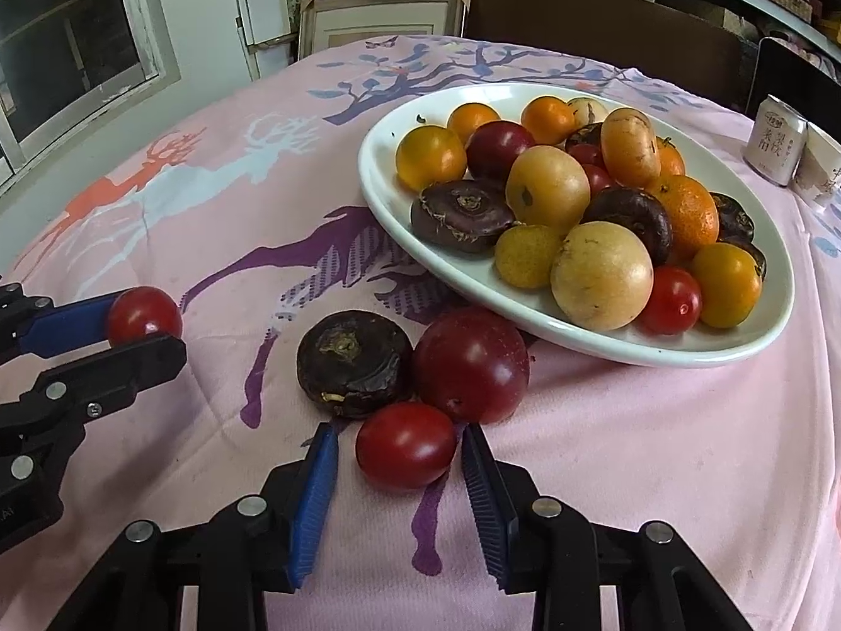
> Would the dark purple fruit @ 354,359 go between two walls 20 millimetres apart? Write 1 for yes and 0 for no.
0
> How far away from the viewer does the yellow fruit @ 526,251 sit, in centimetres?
Roughly 14.5 centimetres.
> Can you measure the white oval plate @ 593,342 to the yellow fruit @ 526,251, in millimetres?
Roughly 52 millimetres.
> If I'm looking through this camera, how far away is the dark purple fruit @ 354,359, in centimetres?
Looks like 13.0 centimetres.
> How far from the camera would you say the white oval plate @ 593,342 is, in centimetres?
It's roughly 10.9 centimetres from the lens.
